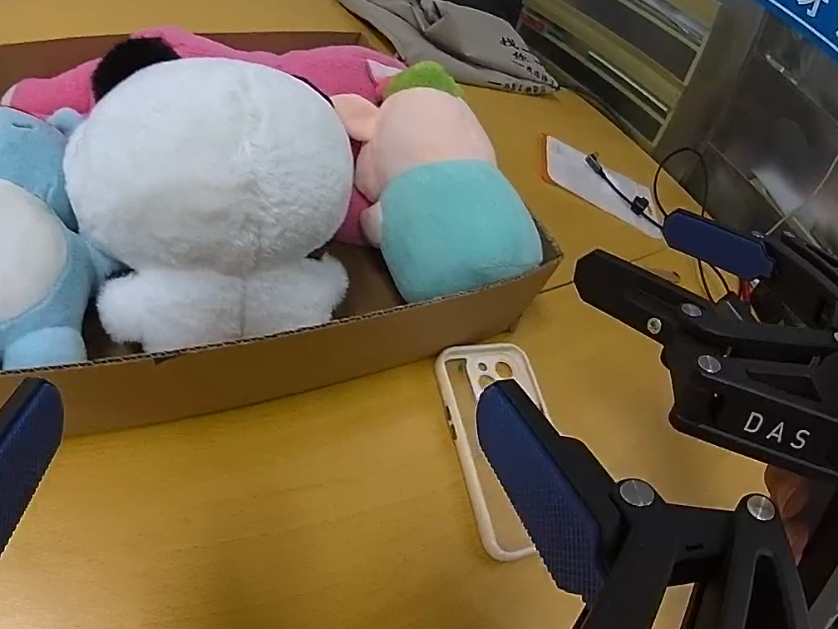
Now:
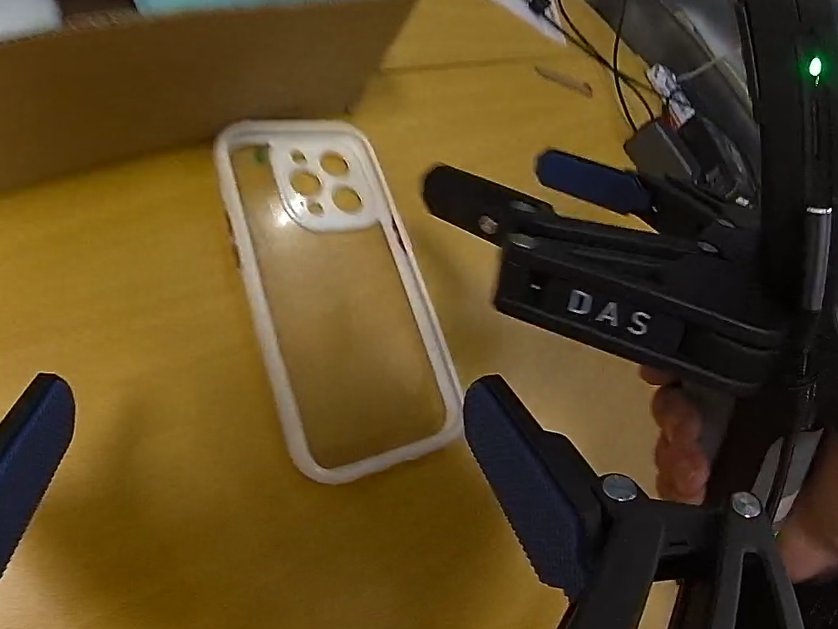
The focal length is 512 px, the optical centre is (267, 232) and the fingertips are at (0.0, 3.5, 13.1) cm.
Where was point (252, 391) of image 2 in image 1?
[463, 509]
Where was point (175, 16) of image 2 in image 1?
[438, 300]
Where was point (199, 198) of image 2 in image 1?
[427, 395]
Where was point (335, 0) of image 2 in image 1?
[517, 278]
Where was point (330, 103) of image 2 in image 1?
[500, 327]
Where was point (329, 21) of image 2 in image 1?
[513, 290]
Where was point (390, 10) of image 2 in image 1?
[544, 274]
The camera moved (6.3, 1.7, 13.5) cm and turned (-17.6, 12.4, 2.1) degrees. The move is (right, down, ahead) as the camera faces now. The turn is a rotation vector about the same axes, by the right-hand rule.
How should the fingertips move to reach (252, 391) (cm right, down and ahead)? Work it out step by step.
Same point in image 1: (463, 509)
Lens distortion: too large to triangulate
Depth by eye ≈ 17.7 cm
Right of the camera ≈ -0.6 cm
Down from the camera ≈ 5.7 cm
Offset = (right, down, depth) − fingertips = (-0.6, 5.7, 17.7) − (0.0, 3.5, 13.1) = (-0.6, 2.2, 4.6) cm
Between the fingers? no
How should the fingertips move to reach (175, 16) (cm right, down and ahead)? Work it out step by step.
Same point in image 1: (438, 300)
Lens distortion: too large to triangulate
Depth by eye ≈ 14.4 cm
Right of the camera ≈ -2.8 cm
Down from the camera ≈ -6.6 cm
Offset = (right, down, depth) − fingertips = (-2.8, -6.6, 14.4) − (0.0, 3.5, 13.1) = (-2.8, -10.1, 1.3) cm
Between the fingers? no
